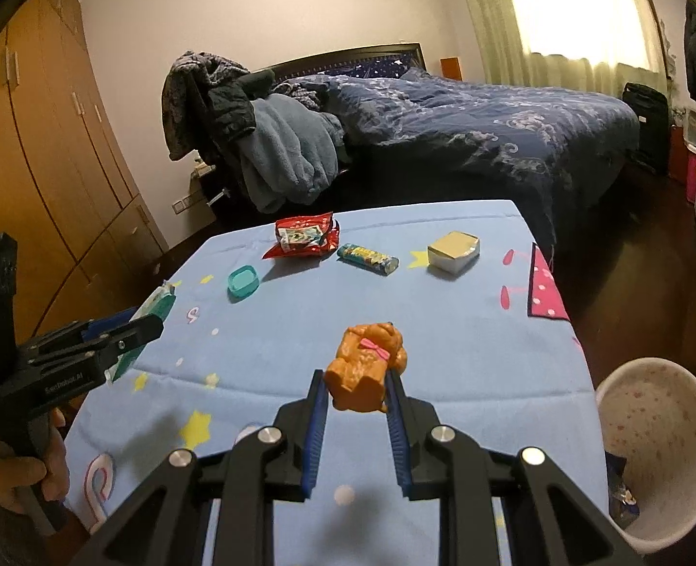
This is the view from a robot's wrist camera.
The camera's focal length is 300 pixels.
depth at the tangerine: not in this picture
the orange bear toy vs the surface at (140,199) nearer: the orange bear toy
